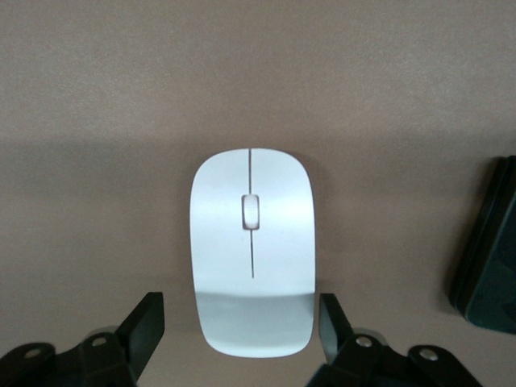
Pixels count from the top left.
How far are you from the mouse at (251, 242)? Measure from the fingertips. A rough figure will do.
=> 5 centimeters
